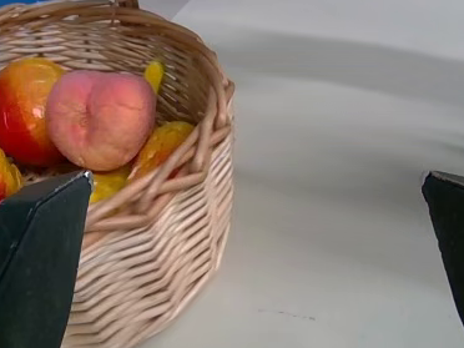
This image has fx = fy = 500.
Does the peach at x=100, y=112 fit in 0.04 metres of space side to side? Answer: Nope
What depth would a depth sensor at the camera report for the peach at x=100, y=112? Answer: 0.264 metres
